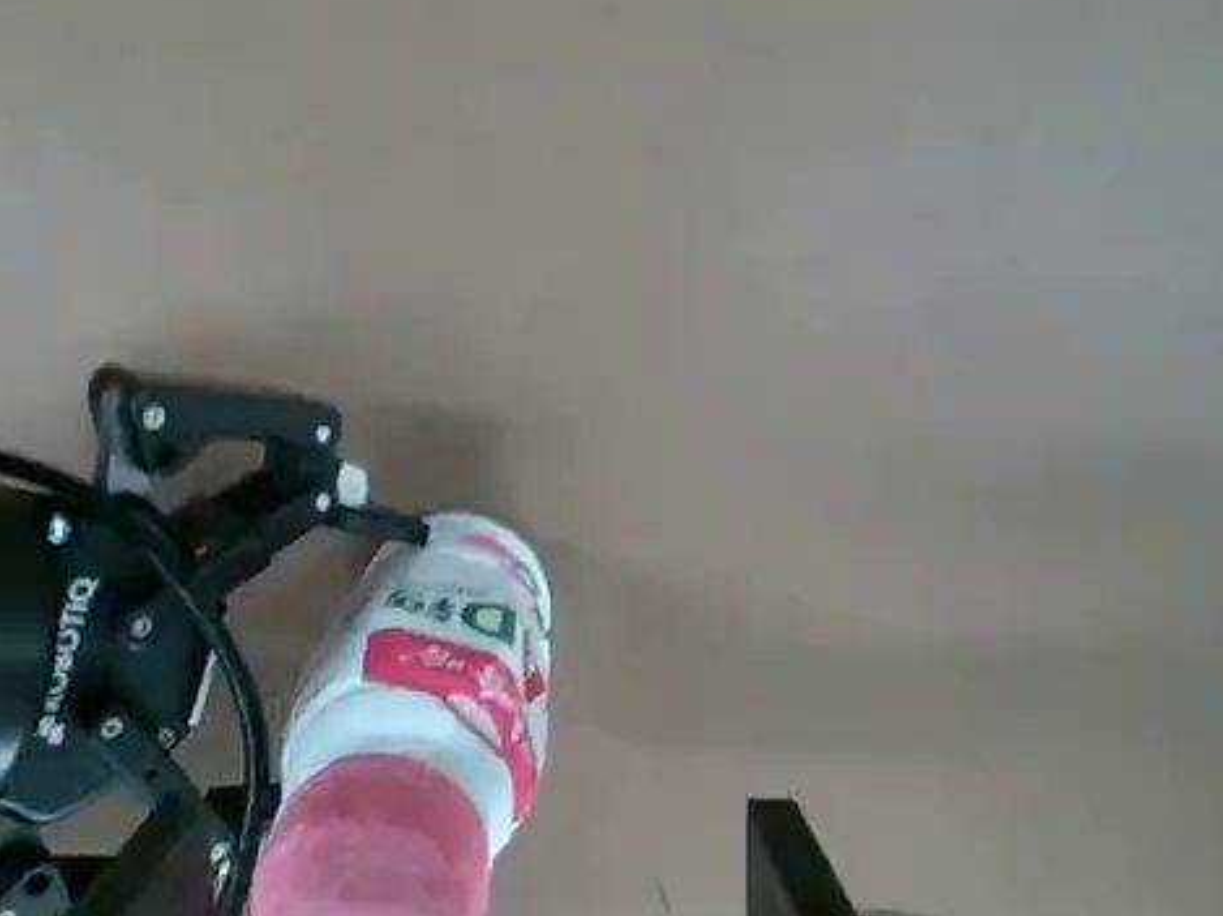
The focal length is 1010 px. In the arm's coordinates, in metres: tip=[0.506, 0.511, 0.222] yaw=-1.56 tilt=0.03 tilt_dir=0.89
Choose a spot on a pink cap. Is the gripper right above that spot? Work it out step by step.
Pink cap: pixel (374, 878)
Spot straight below the gripper: (516, 654)
Gap right in the picture ≈ -0.020 m
Gap up in the picture ≈ -0.018 m
Picture right, in the arm's axes = (cos(yaw), sin(yaw)) = (cos(-1.56), sin(-1.56)) = (0.011, -1.000)
Picture up, in the arm's axes = (-sin(yaw), cos(yaw)) = (1.000, 0.011)
Move = gap right * picture right + gap up * picture up = -0.020 * (0.011, -1.000) + (-0.018) * (1.000, 0.011) = (-0.018, 0.020) m
New position = tip + move = (0.506, 0.511) + (-0.018, 0.020) = (0.488, 0.531) m
Length of the move = sqrt((-0.018)^2 + 0.020^2) = 0.027 m
Lined up (within 0.02 m)? 0.027 >= 0.02, so no
